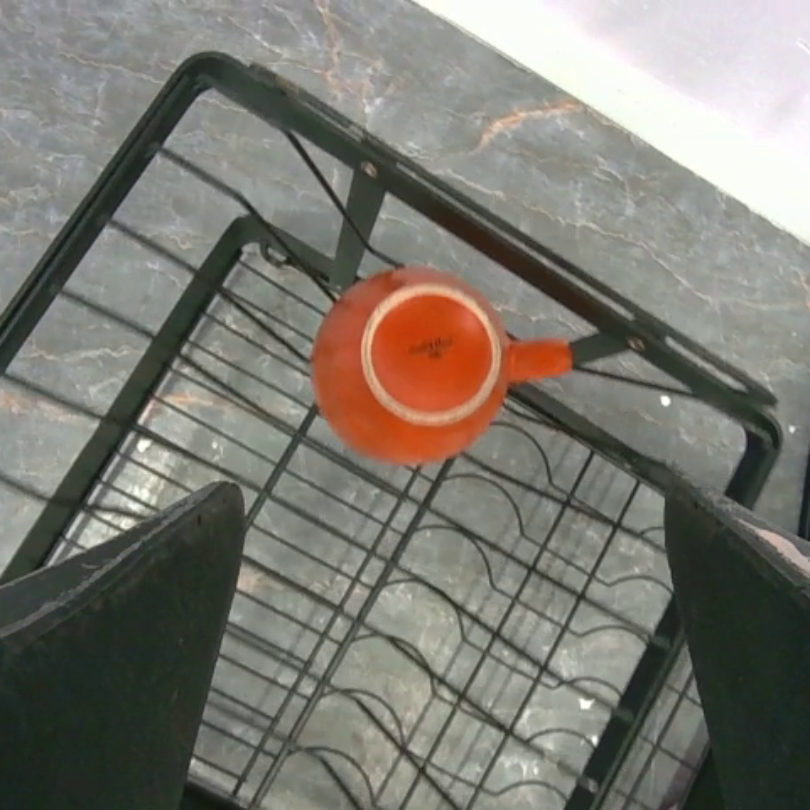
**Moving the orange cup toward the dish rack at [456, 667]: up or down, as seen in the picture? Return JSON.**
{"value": "down"}

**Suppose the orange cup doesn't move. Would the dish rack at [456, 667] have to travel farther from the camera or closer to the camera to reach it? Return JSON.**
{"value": "closer"}

